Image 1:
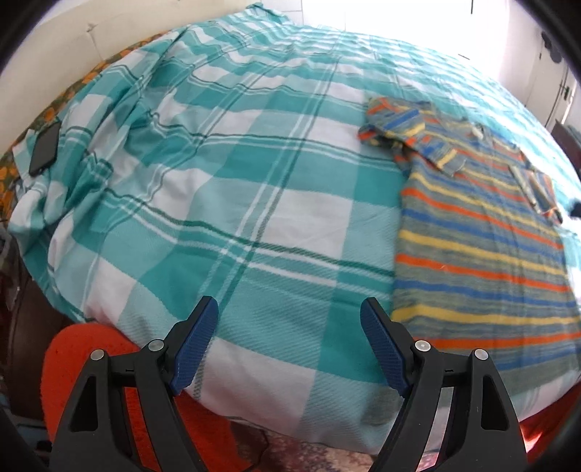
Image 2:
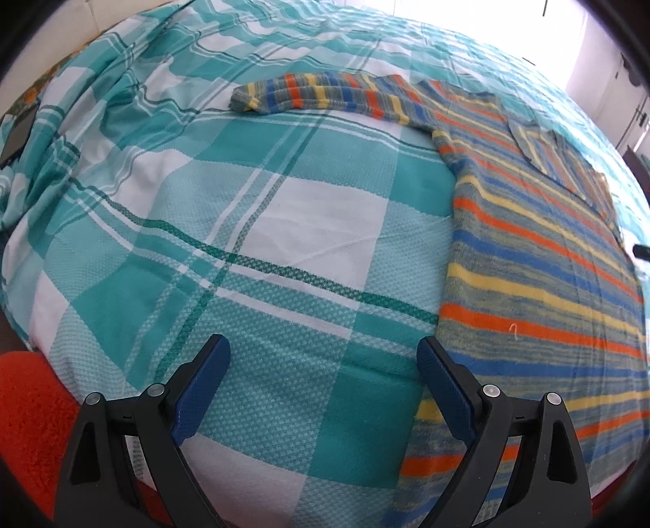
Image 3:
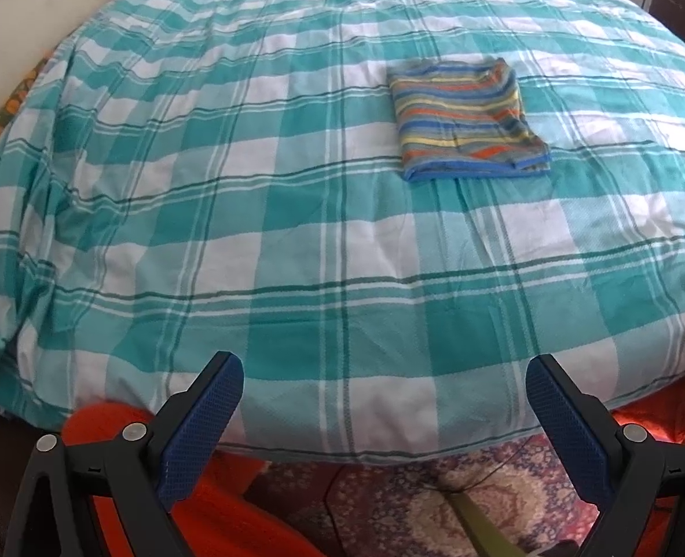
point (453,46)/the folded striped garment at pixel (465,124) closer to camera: the folded striped garment at pixel (465,124)
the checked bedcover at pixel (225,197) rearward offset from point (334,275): 8.5cm
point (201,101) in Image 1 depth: 37.6cm
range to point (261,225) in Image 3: 41.9cm
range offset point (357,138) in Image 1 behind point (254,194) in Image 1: 5.2cm
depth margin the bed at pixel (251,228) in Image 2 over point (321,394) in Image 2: 5.0cm
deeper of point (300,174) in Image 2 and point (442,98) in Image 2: point (442,98) in Image 2
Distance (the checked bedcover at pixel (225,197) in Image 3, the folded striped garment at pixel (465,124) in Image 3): 33.3cm
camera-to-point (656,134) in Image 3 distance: 37.0cm
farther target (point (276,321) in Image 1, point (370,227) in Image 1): point (370,227) in Image 1
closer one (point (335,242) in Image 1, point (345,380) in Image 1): point (345,380) in Image 1
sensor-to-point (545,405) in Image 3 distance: 9.4cm
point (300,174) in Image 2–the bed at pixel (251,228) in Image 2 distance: 5.9cm
